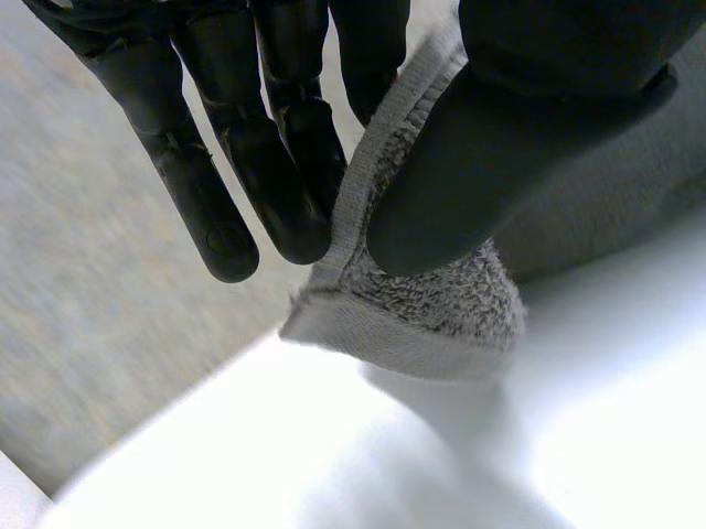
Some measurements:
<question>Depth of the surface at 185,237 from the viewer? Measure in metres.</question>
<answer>0.560 m</answer>
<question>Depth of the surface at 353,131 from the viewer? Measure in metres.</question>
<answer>0.629 m</answer>
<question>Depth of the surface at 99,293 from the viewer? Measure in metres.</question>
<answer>0.533 m</answer>
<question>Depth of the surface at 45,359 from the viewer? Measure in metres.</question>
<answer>0.518 m</answer>
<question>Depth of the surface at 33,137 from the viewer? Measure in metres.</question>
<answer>0.500 m</answer>
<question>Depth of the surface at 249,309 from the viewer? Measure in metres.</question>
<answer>0.593 m</answer>
